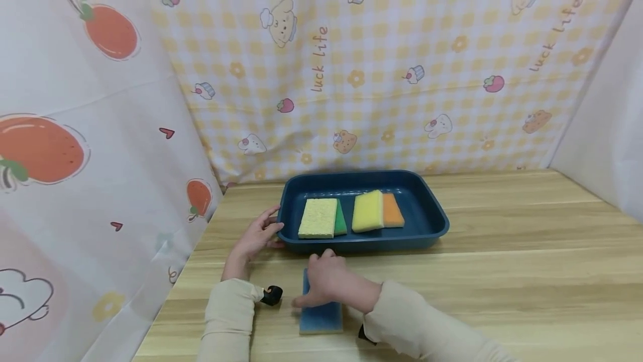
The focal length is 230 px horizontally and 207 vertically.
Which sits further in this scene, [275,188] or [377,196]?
[275,188]

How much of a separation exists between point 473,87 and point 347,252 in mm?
514

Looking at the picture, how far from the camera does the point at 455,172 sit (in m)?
0.71

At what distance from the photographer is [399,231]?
0.52 meters

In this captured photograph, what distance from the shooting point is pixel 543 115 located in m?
0.60

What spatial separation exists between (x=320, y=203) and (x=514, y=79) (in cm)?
55.1

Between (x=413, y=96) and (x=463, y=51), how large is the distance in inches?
5.29

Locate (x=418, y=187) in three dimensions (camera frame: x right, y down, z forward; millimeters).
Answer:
(233, 18, 585)

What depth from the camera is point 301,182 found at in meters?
0.60

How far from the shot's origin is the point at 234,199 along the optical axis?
728mm

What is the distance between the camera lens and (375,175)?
66.6cm

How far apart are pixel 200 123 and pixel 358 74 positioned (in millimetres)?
405

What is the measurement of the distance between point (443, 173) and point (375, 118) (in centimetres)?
30.8

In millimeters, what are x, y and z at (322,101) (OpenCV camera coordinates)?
(-7, -213, 573)

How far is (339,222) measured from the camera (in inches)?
21.21

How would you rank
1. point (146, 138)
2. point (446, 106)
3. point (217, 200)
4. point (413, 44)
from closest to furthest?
1. point (146, 138)
2. point (413, 44)
3. point (446, 106)
4. point (217, 200)

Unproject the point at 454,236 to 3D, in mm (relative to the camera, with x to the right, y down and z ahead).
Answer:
(279, 133, 506)

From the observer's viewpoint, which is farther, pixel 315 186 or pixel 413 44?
pixel 315 186

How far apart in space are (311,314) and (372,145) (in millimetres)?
443

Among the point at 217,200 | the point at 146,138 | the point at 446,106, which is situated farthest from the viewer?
the point at 217,200

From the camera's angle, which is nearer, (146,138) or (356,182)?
(146,138)

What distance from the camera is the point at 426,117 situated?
23.17 inches

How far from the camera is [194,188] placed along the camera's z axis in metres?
0.56
